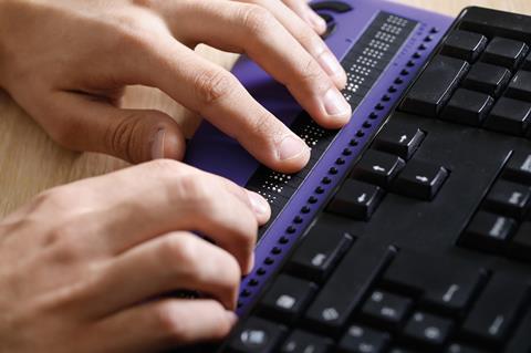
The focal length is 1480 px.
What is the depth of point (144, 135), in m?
0.53
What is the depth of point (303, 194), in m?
0.49
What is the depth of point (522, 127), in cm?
48.5
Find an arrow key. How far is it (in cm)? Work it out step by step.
Position in the image: (420, 179)
Edge pixels: (393, 186), (448, 174)
Size in pixels = sqrt((448 - 393)^2 + (186 - 174)^2) = 56 px
Real size: about 1.8 cm
Depth = focal length * real size / size in pixels = 1480 * 1.8 / 56 = 47.6 cm
